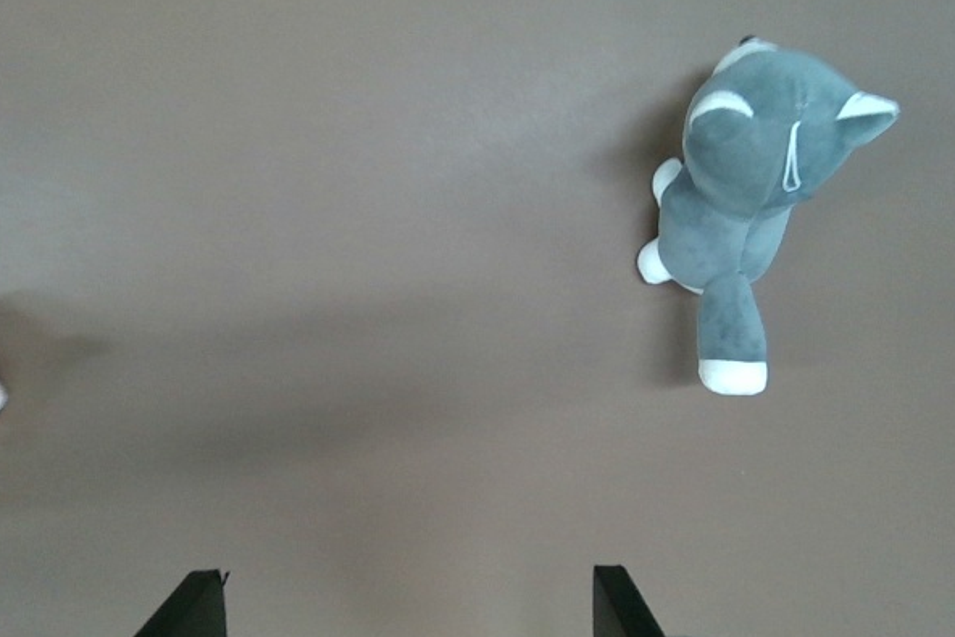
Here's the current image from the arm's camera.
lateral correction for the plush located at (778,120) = right
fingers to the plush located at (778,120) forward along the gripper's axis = 27.4 centimeters
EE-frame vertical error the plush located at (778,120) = 18.3 centimeters up
